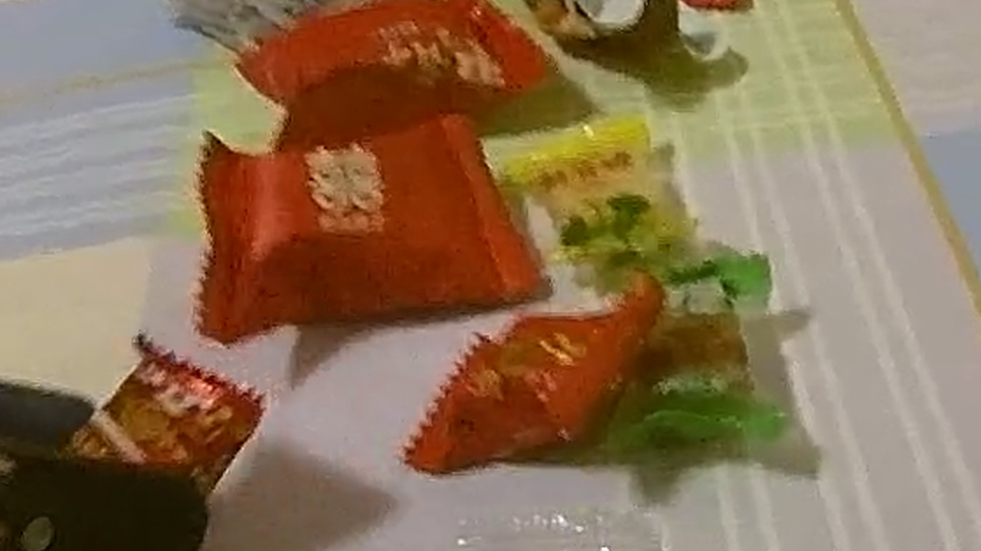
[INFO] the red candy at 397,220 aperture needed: 0.035 m
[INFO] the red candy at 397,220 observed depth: 0.260 m
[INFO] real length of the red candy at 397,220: 0.064 m
